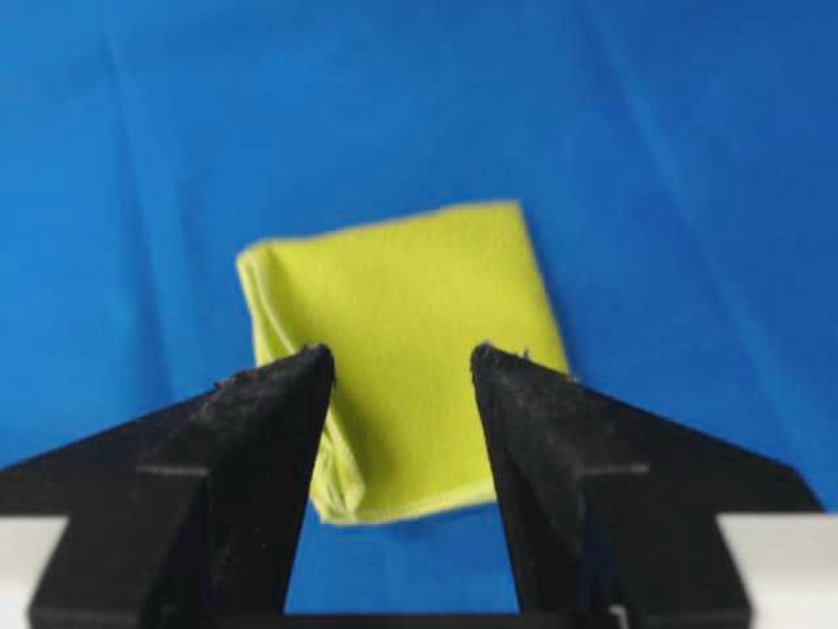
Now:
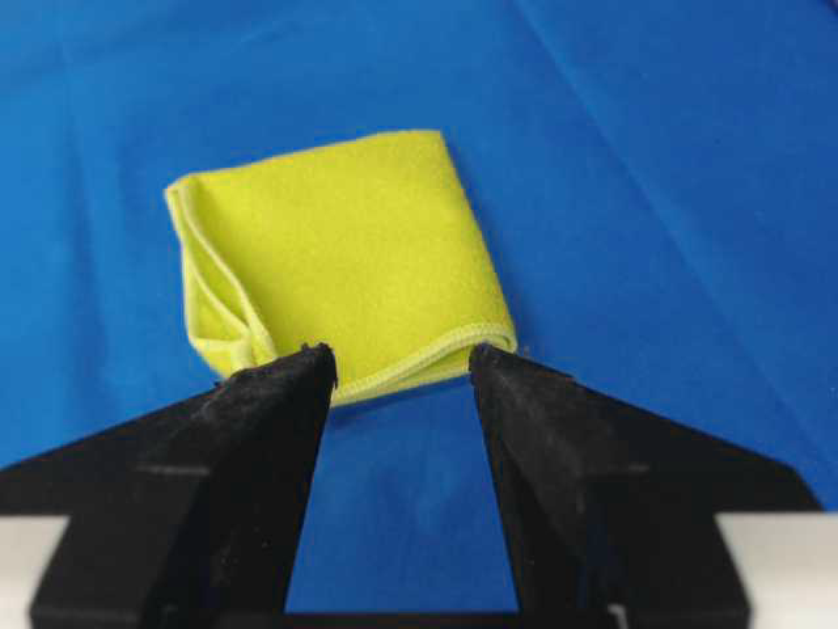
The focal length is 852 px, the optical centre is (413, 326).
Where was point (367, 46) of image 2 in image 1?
[441, 88]
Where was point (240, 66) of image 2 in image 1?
[307, 99]
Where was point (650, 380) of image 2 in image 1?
hidden
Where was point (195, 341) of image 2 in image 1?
hidden
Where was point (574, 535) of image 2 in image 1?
on the gripper
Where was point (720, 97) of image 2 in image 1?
[807, 191]
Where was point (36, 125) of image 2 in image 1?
[93, 150]
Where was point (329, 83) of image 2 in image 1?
[401, 131]
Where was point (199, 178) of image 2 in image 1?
[272, 247]
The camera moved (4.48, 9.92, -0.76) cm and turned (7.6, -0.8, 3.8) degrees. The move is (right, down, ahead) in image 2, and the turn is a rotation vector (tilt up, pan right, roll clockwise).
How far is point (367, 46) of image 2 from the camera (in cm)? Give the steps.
Same point in image 1: (441, 88)
Lens distortion: small
With the camera's turn undone = (441, 88) rotated by (-7.6, 0.8, -3.8) degrees = (440, 204)
Parallax in y = 204 - 46 = 158 px
Pixels from centre = 204 - 326 = -122 px
Depth = (focal length × move down - pixels from centre × move ahead) / parallax = (852 × 9.92 - (-122) × (-0.76)) / 158 = (8451.84 - 92.72) / 158 = 8359.12 / 158 = 52.9 cm
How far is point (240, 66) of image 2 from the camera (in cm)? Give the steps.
Same point in image 1: (307, 99)
Lens distortion: small
With the camera's turn undone = (307, 99) rotated by (-7.6, 0.8, -3.8) degrees = (311, 224)
Parallax in y = 224 - 66 = 158 px
Pixels from centre = 224 - 326 = -102 px
Depth = (focal length × move down - pixels from centre × move ahead) / parallax = (852 × 9.92 - (-102) × (-0.76)) / 158 = (8451.84 - 77.52) / 158 = 8374.32 / 158 = 53.0 cm
